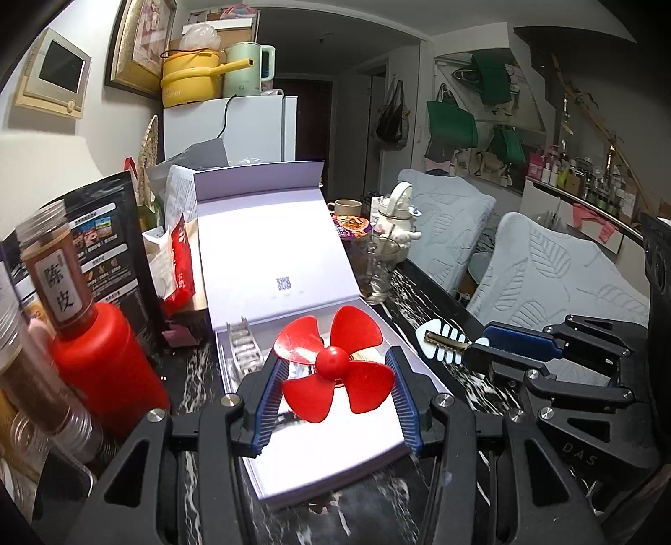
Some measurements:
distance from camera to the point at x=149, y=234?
Around 41 cm.
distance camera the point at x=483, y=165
Around 192 cm.
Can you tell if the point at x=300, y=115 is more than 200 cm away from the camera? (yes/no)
Yes.
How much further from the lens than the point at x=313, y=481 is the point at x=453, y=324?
Around 27 cm.
